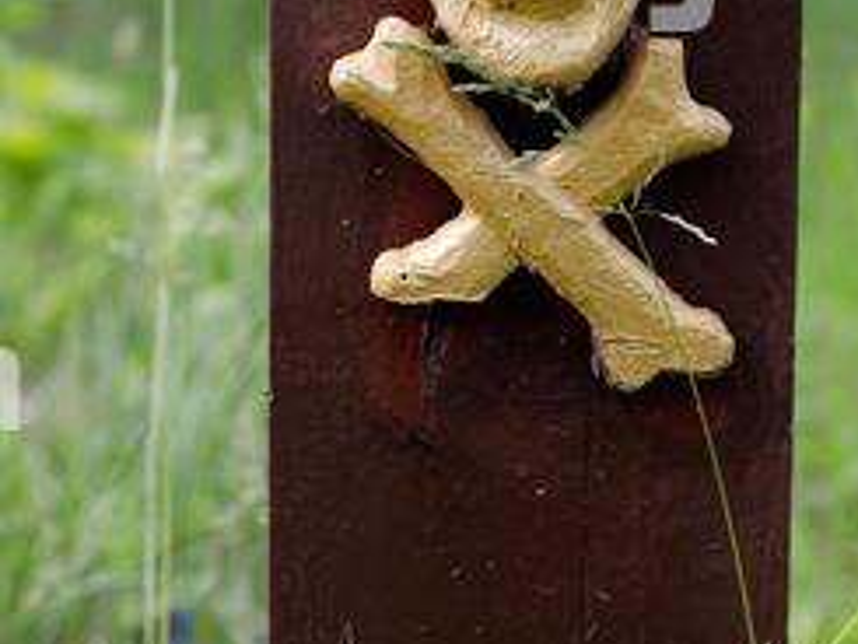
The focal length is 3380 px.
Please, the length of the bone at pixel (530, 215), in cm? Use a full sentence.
Taking its longest dimension, the bone at pixel (530, 215) measures about 12.5 cm.
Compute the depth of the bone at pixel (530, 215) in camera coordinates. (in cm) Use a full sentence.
The bone at pixel (530, 215) lies at roughly 87.8 cm from the camera.
